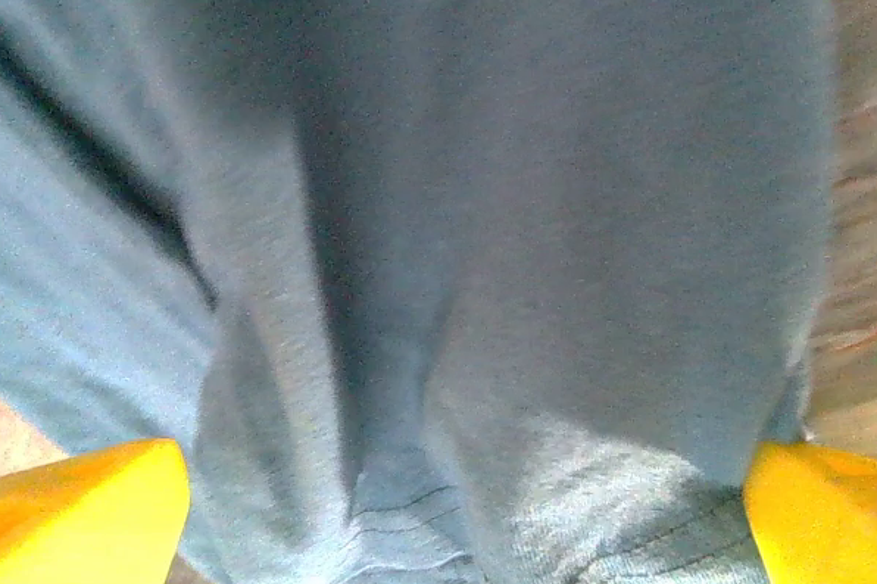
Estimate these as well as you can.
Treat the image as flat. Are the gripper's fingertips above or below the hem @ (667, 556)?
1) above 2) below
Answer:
1
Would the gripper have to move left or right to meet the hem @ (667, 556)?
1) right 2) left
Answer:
1
